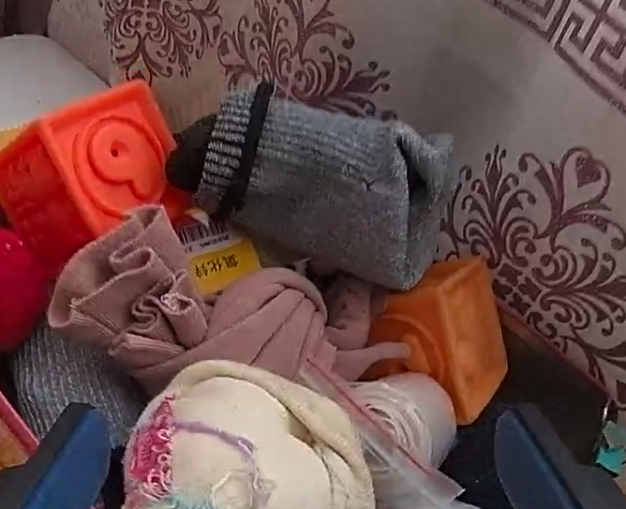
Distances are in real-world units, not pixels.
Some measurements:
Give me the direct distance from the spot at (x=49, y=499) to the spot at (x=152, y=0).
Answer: around 0.345 m
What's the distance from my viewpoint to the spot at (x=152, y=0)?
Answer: around 0.347 m
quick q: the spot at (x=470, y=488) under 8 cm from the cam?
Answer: no
